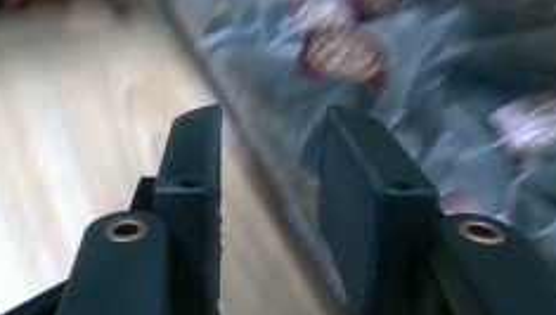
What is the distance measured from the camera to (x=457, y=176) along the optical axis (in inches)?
4.85

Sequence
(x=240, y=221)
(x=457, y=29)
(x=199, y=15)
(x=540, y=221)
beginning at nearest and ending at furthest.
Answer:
(x=540, y=221) < (x=457, y=29) < (x=199, y=15) < (x=240, y=221)

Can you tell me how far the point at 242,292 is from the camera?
17.6 cm

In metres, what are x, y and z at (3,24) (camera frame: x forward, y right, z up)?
(0.231, -0.132, 0.064)

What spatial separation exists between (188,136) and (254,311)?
0.10m

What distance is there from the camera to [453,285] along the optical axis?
0.07 m

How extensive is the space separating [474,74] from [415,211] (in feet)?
0.23

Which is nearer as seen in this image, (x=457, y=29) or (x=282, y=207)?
(x=457, y=29)

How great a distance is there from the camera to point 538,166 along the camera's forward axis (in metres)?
0.12

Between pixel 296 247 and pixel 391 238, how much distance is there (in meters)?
0.11

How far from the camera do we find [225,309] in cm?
17.1

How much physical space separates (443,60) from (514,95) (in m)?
0.02

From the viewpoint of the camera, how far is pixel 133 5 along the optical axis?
0.823ft

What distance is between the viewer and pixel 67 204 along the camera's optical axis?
183 millimetres

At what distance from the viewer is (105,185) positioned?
190 millimetres

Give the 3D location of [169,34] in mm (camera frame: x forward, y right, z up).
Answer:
(243, -53, 60)

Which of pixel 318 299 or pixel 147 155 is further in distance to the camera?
pixel 147 155

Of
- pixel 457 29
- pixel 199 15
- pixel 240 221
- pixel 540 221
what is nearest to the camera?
pixel 540 221

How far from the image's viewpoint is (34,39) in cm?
22.8

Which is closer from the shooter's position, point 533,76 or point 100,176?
point 533,76

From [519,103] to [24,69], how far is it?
7.60 inches

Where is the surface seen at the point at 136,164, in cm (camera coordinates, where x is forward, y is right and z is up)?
(19.8, -5.6, -0.3)

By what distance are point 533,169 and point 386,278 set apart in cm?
5.5
